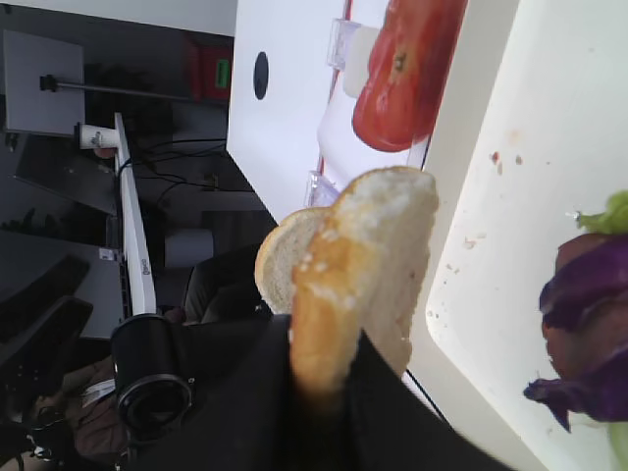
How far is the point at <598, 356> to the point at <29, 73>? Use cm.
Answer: Around 211.4 cm
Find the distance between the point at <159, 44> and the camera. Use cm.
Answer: Around 259.4 cm
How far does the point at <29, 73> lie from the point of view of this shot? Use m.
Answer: Around 1.812 m
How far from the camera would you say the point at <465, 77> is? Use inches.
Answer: Around 9.7 in
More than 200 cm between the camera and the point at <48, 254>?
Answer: No
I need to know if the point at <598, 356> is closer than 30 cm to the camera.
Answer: Yes
